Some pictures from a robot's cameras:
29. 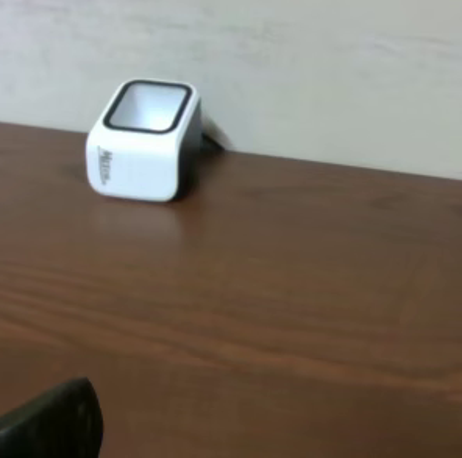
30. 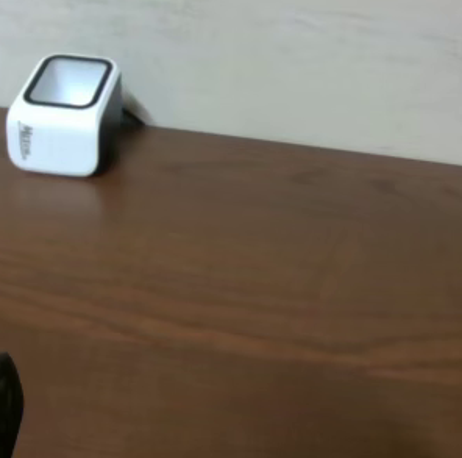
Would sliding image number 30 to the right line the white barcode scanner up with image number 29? yes
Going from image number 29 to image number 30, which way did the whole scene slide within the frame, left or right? left
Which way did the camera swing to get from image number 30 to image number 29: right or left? left
